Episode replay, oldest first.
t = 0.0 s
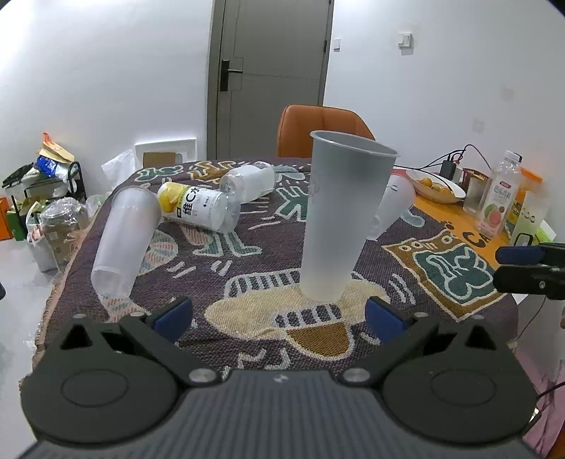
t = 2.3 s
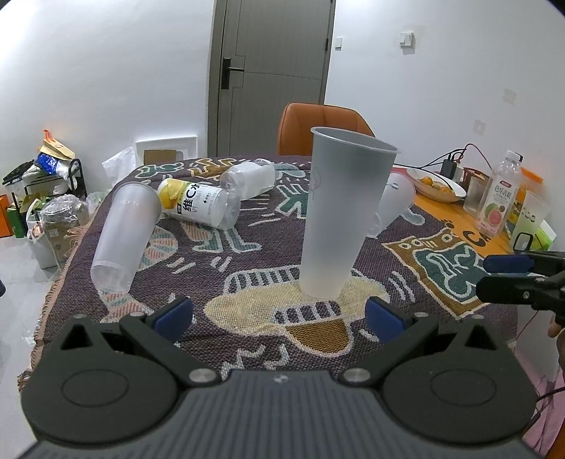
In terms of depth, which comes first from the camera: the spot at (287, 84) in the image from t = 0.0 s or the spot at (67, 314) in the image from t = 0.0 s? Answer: Going with the spot at (67, 314) in the image from t = 0.0 s.
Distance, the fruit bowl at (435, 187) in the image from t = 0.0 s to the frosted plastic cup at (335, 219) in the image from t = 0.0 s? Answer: Around 621 millimetres, point to point.
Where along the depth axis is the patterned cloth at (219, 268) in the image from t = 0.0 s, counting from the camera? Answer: It's 333 millimetres away.
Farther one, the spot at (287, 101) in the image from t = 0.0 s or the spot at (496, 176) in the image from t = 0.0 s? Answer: Looks like the spot at (287, 101) in the image from t = 0.0 s.
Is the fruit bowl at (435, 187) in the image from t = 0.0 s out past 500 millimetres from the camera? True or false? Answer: True.
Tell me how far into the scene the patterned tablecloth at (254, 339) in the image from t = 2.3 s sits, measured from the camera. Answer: Around 247 millimetres.
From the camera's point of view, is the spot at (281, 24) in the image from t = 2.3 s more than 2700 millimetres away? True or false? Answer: False.
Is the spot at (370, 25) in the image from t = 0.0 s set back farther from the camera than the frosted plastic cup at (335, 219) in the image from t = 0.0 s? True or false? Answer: True.
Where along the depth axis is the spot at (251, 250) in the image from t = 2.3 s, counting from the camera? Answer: About 367 millimetres.
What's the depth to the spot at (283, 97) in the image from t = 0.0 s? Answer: About 1743 millimetres.
